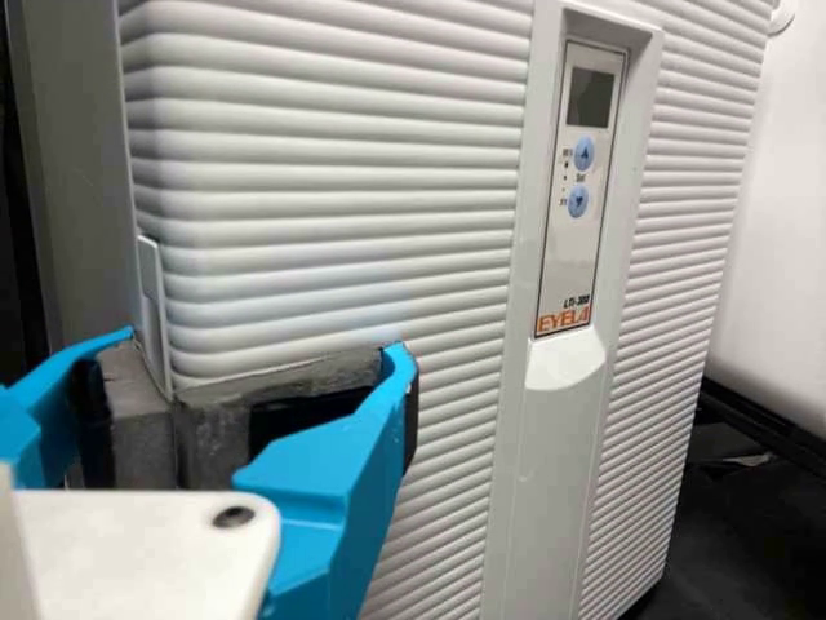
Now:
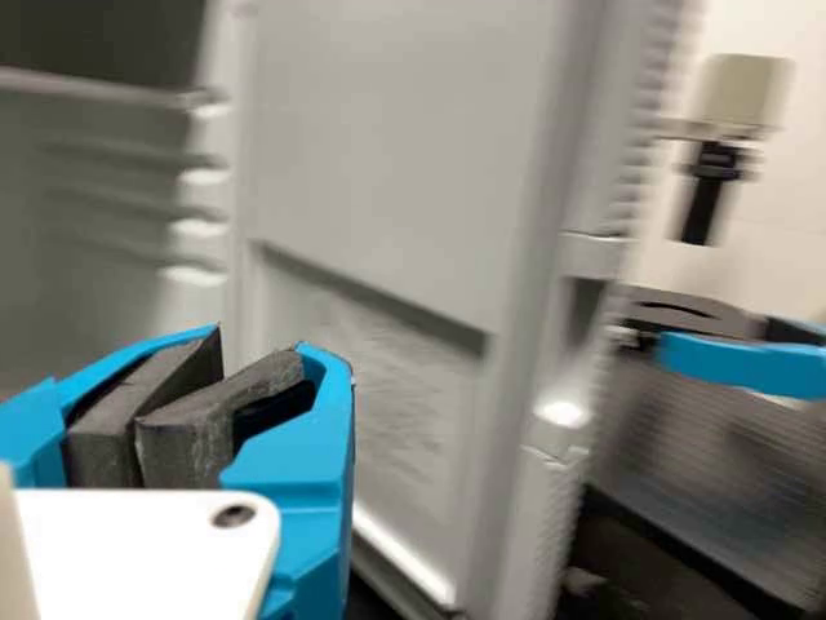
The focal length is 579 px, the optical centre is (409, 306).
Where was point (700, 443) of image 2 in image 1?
out of view
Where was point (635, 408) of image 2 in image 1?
out of view
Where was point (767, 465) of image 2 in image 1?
out of view
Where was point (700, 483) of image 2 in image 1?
out of view
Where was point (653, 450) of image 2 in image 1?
out of view
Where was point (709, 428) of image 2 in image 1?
out of view
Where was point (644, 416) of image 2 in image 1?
out of view
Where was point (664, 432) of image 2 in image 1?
out of view
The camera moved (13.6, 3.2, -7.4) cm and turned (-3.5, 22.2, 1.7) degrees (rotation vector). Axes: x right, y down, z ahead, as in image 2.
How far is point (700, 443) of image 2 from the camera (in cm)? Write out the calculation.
Match in image 1: out of view, so can't triangulate
Depth by eye: about 37.8 cm
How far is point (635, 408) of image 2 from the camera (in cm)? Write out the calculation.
Match in image 1: out of view, so can't triangulate
Depth by eye: about 42.3 cm
